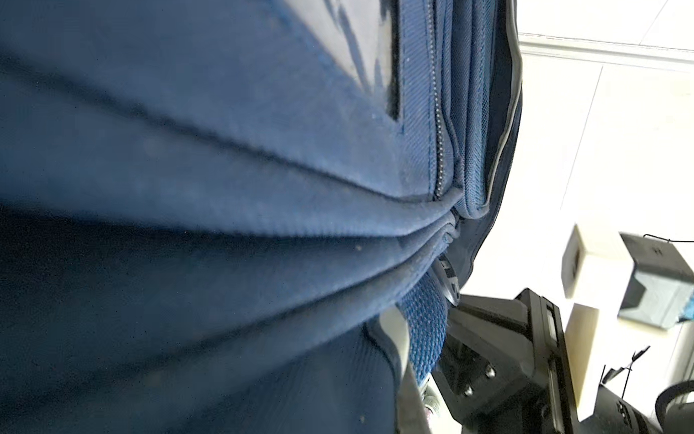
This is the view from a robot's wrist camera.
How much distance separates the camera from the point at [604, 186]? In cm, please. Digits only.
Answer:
63.9
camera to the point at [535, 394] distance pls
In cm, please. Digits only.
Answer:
17.9
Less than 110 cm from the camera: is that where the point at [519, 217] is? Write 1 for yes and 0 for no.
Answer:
1
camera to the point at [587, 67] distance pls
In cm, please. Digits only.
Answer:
63.2
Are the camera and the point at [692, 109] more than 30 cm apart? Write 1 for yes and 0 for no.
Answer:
1
